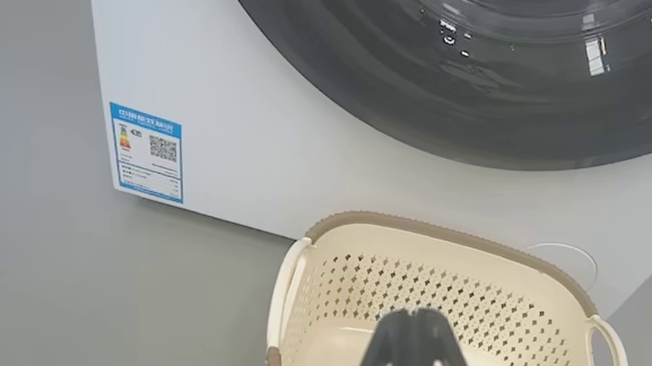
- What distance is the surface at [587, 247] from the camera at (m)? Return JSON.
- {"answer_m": 0.560}
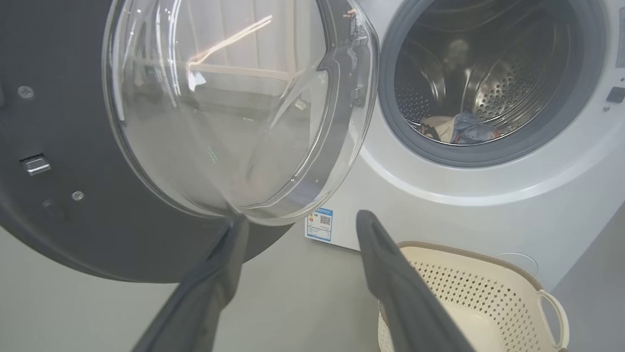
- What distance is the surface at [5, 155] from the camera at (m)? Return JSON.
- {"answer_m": 0.157}
